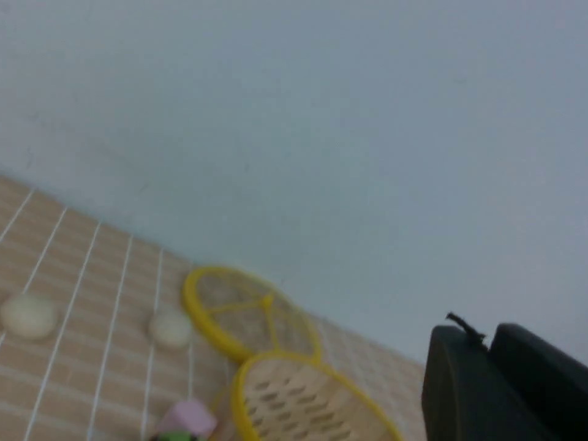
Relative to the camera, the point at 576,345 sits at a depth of 88 cm.
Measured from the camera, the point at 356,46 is 62 cm away.
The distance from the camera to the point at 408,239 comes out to 75 cm.
